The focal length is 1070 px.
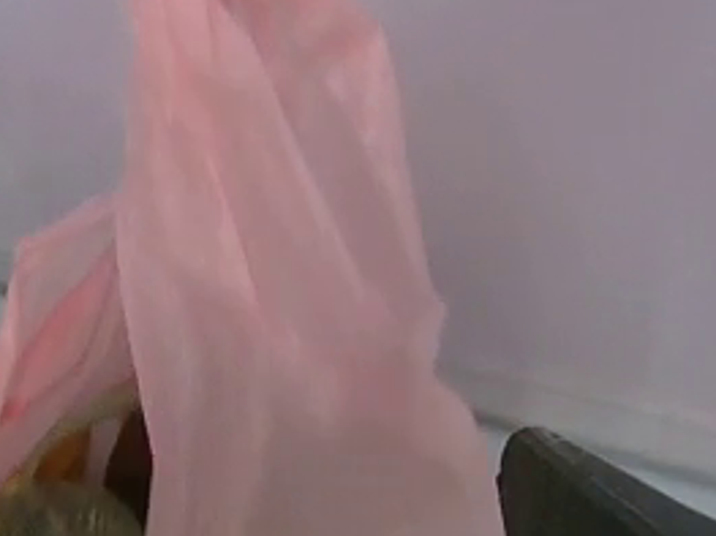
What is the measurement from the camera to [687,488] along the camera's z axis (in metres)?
0.50

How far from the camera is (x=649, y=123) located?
37.1 cm

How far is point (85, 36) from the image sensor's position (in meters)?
0.42

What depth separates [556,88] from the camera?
37.1cm

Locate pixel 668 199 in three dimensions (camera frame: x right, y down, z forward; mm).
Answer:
(107, -24, 395)

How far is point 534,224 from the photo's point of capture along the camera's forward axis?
428mm

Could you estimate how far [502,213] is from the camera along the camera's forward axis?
1.402 ft

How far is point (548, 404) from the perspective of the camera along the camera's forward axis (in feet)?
1.70

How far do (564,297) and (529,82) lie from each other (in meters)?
0.12

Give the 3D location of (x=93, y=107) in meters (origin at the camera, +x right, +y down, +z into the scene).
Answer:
(-0.115, -0.070, 0.455)

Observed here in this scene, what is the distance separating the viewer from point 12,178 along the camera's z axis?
1.706 ft

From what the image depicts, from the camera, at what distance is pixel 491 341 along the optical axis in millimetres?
497

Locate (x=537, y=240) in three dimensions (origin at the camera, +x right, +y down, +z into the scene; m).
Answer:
(0.068, -0.011, 0.434)
